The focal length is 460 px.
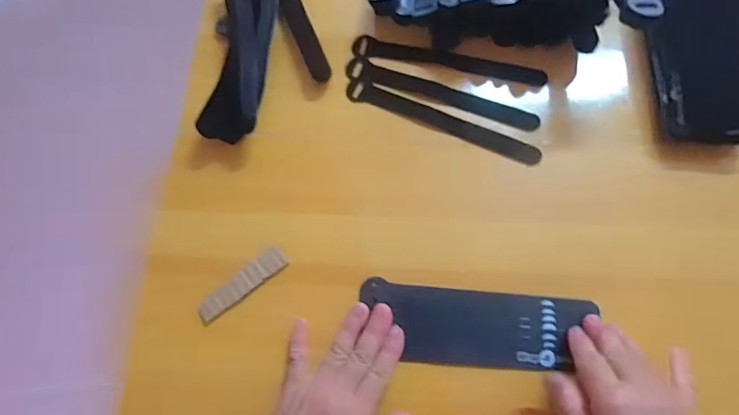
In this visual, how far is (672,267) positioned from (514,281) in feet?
0.505

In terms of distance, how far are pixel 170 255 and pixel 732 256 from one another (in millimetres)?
509

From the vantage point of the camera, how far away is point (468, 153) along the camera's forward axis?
50.7 centimetres

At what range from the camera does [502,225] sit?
52.3 centimetres

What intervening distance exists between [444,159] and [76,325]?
1526mm

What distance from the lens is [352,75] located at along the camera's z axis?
1.543 ft

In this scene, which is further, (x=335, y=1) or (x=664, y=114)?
(x=335, y=1)

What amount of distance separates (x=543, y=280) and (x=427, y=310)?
187mm

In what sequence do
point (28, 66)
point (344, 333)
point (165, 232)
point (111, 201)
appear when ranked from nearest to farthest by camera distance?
1. point (344, 333)
2. point (165, 232)
3. point (28, 66)
4. point (111, 201)

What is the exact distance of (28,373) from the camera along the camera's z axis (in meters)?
1.335

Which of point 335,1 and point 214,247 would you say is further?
point 335,1

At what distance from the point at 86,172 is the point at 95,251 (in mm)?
307

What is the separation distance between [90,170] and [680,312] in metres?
1.895

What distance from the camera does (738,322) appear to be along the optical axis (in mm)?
419

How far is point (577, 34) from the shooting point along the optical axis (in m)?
0.453

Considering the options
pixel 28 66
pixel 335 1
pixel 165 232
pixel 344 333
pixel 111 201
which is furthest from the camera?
pixel 111 201

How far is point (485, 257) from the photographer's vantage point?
53.2 centimetres

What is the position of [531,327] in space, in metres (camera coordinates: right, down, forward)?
(0.134, 0.099, 0.384)

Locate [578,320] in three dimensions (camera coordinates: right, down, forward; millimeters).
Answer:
(172, 93, 381)

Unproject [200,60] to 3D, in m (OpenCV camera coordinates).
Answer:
(-0.176, -0.153, 0.481)

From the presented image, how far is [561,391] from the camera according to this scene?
1.106ft

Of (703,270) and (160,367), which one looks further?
(703,270)

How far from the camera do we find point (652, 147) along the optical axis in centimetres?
44.8
